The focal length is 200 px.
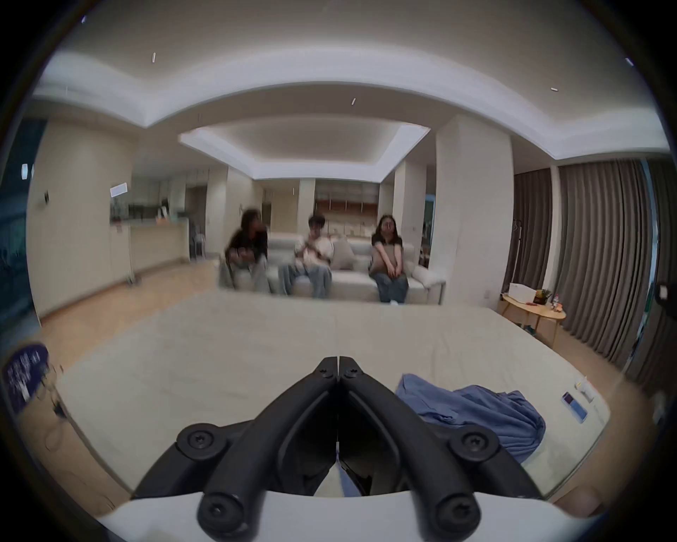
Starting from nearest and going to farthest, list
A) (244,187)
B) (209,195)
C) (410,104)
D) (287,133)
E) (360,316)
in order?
(360,316) → (410,104) → (287,133) → (209,195) → (244,187)

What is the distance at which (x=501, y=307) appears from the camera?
73.14 inches

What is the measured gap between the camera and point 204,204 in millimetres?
4484

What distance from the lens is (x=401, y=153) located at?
3.282 metres

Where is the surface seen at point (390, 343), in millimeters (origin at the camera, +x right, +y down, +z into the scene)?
(202, 280, 733)

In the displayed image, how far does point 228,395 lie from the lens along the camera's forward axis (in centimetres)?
40.0

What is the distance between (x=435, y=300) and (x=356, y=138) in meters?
3.206

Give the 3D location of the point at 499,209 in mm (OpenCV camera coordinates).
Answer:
(1781, -693, 1682)

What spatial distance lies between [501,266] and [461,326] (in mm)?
1628

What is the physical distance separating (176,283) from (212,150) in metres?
2.684

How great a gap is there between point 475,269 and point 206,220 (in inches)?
219.54

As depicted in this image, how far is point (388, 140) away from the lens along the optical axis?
10.537 feet

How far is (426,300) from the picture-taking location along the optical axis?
79.76 inches

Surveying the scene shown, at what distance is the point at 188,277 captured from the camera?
278.7 centimetres

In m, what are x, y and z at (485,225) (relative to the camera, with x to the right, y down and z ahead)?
(1.568, -0.494, 1.730)

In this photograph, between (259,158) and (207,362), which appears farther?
(259,158)

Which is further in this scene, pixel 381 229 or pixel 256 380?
pixel 381 229

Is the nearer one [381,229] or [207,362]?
[207,362]

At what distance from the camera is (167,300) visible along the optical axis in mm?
1829

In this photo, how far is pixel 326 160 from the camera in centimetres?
465.4

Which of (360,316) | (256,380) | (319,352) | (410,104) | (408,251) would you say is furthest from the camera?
(408,251)

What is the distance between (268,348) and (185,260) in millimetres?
4304

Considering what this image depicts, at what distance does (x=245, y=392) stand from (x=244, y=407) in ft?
0.172
